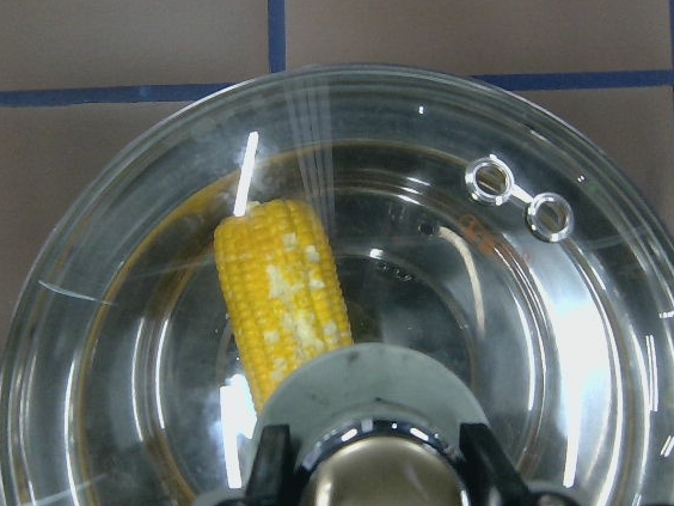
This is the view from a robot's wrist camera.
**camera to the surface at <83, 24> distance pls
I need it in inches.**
12.7 in.

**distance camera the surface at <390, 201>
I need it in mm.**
248 mm.

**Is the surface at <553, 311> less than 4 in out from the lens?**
Nope.

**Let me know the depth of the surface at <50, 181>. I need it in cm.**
32.1 cm.

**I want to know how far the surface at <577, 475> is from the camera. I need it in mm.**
227 mm.

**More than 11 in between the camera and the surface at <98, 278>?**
Nope.

